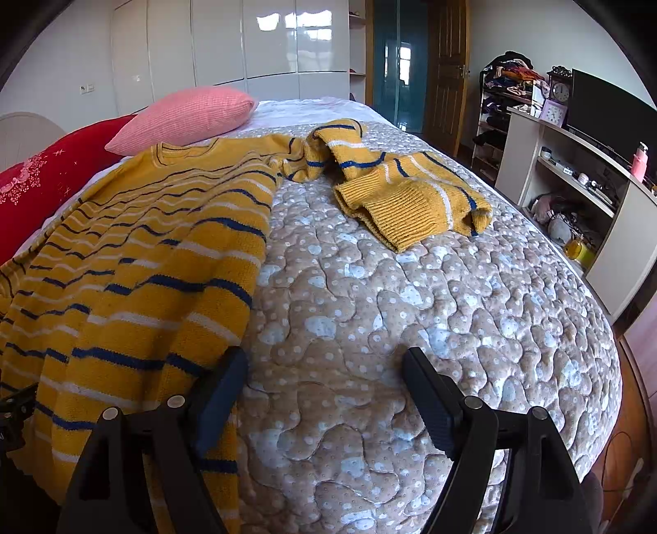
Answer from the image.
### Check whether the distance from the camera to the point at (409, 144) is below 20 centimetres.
nope

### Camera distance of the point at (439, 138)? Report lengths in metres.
2.234

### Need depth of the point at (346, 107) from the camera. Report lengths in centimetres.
80.5

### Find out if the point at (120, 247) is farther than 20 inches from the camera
nope

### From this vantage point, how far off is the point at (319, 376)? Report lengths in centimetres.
10.7

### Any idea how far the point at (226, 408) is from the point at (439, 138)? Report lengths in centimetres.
300.7

